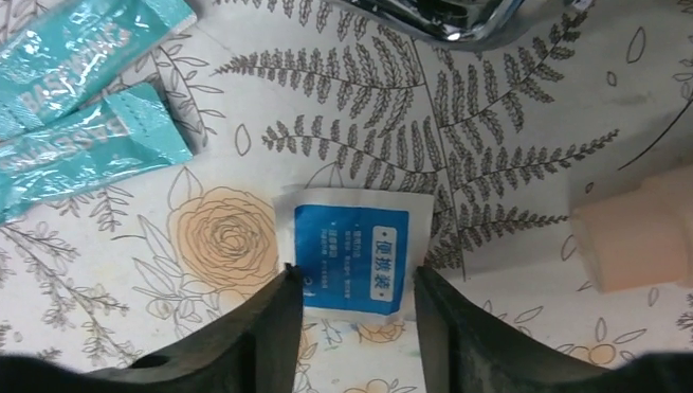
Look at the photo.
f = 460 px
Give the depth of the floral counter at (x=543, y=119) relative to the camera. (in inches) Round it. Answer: 5
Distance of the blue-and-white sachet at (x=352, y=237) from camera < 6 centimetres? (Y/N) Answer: N
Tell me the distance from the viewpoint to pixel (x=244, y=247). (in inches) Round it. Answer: 6
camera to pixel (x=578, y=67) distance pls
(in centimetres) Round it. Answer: 12
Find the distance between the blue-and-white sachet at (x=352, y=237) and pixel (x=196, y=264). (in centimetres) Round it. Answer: 6
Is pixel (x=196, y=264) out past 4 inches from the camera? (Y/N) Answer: Y
